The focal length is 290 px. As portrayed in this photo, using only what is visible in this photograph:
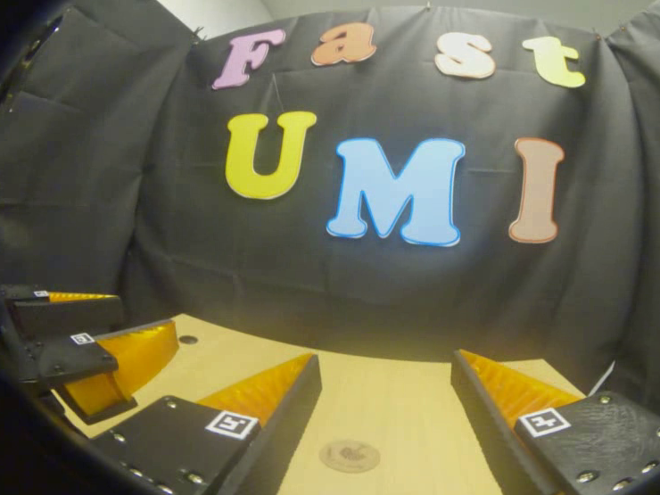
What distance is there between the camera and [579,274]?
520 millimetres

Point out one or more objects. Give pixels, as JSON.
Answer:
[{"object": "coaster", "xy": [350, 457]}]

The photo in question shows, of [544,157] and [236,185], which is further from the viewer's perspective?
[236,185]

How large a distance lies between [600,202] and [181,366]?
1.126 m

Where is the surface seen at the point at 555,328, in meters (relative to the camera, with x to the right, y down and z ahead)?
(0.575, 0.265, 0.558)

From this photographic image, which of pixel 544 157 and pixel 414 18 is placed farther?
pixel 414 18

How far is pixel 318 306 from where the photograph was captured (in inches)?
31.46

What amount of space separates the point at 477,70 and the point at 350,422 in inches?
41.44

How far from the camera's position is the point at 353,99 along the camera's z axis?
748 mm

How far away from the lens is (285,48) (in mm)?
824

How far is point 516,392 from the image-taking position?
0.085 metres

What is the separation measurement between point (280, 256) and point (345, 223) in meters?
0.223

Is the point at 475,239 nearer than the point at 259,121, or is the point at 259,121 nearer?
the point at 475,239

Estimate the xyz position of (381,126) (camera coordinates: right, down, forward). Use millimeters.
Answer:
(130, -381, 720)

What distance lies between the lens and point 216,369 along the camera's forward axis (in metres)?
0.562

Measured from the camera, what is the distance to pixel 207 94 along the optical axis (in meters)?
0.896

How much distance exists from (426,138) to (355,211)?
0.295m

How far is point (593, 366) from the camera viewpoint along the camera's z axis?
490 mm
